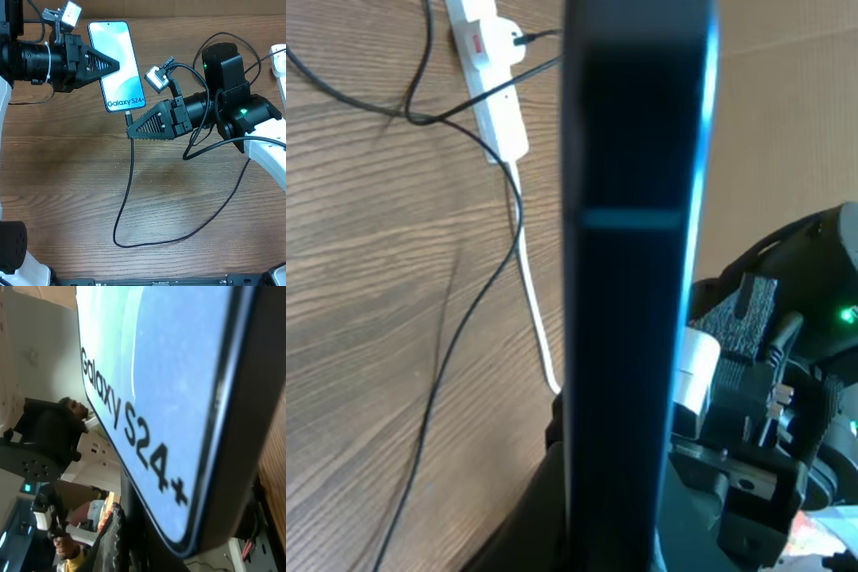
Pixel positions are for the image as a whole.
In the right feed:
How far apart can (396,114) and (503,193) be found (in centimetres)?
16.9

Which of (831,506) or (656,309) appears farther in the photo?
(831,506)

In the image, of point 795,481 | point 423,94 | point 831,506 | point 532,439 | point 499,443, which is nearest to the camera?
point 795,481

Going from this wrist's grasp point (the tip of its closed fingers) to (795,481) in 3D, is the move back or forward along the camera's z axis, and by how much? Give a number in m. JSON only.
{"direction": "forward", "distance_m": 0.092}

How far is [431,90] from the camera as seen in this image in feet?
1.76

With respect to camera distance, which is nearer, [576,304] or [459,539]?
[576,304]

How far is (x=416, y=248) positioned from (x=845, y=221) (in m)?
0.40

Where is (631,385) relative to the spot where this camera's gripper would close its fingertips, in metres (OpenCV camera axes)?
(0.003, -0.024, -0.044)

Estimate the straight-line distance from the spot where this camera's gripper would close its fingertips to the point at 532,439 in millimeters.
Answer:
606

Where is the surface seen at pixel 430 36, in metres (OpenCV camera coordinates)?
(-0.146, -0.256, 0.535)

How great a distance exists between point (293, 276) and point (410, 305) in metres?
0.12

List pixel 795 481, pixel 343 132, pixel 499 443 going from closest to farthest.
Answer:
1. pixel 795 481
2. pixel 343 132
3. pixel 499 443

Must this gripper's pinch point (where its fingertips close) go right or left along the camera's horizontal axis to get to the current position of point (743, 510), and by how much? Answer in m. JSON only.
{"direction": "right", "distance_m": 0.065}

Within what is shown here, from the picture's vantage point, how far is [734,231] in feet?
3.09

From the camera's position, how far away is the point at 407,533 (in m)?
0.49

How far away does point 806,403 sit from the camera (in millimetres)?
237

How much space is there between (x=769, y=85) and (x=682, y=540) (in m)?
0.92

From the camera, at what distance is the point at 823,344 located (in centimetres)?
22.0

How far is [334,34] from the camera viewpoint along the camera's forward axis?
44.0 cm

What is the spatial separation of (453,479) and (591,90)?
0.57m

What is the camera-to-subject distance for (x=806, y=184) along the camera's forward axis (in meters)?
0.86

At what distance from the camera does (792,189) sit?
87.6cm

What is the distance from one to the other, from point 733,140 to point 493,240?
1.675 feet

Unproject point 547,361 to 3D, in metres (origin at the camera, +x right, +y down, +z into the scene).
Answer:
(-0.033, 0.102, 0.702)

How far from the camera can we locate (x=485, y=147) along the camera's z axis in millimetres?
605

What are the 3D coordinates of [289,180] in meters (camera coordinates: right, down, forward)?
(-0.217, -0.081, 0.405)

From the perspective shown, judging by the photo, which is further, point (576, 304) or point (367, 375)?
point (367, 375)
